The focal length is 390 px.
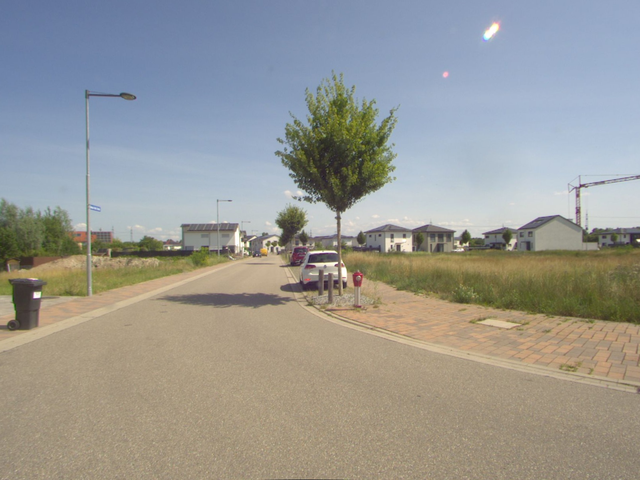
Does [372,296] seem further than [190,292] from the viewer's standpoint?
No

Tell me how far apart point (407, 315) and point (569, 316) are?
3.33m

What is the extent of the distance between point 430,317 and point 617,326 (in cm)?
341

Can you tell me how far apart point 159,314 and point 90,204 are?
5670 mm

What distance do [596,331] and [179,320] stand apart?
822 centimetres

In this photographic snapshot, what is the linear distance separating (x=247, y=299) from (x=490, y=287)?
7242 mm

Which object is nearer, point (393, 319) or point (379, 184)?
point (393, 319)

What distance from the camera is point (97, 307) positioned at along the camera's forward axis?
1007 cm

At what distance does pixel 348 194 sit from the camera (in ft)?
37.6

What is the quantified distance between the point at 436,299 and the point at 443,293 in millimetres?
1625

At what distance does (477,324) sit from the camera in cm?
817

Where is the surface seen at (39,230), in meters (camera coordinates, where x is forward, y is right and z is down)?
(57.08, -41.90, -1.37)

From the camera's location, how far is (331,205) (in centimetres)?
1196

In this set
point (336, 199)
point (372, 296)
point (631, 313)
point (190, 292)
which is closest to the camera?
point (631, 313)

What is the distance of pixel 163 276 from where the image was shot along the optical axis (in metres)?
21.1

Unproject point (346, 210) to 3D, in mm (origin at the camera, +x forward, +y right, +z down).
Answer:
(12227, 822, -885)

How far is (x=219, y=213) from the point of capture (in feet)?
136

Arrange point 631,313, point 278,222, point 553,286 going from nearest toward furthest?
point 631,313
point 553,286
point 278,222

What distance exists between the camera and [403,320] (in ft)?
28.8

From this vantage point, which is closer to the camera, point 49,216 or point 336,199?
point 336,199

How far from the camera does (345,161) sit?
1157 cm

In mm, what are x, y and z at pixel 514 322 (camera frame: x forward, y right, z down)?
(8172, 3978, 1627)

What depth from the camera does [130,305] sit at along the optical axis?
420 inches
